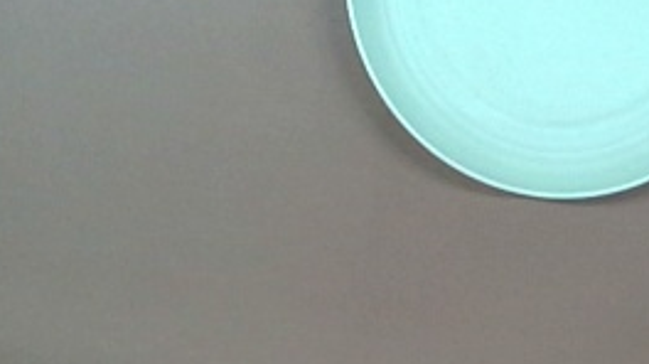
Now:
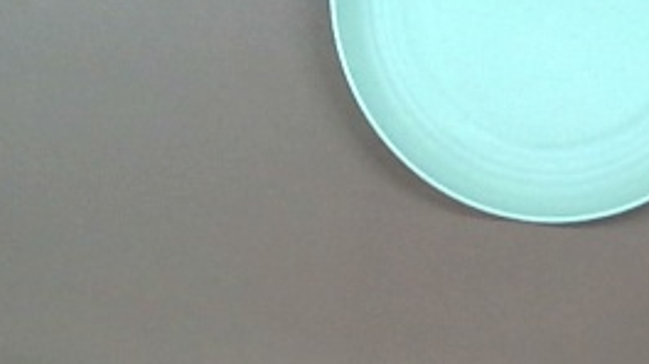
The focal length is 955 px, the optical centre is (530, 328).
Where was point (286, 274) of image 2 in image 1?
[297, 248]
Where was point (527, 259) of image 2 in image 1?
[534, 236]
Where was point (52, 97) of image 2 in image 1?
[68, 71]
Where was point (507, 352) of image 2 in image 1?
[514, 328]
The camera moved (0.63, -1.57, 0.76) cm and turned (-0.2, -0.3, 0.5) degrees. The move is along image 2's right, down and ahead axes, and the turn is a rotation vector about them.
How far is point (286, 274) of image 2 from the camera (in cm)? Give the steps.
Same point in image 1: (297, 248)
Lens distortion: small
With the camera's turn undone = (297, 248) rotated by (0.2, 0.3, -0.5) degrees = (302, 247)
Disparity in y = 247 - 274 = -27 px
Pixels from centre = 247 - 328 = -81 px
Depth = (focal length * move down - pixels from centre * move ahead) / disparity = (955 * (-1.57) - (-81) * 0.76) / (-27) = (-1499.35 - (-61.56)) / (-27) = -1437.79 / (-27) = 53.3 cm
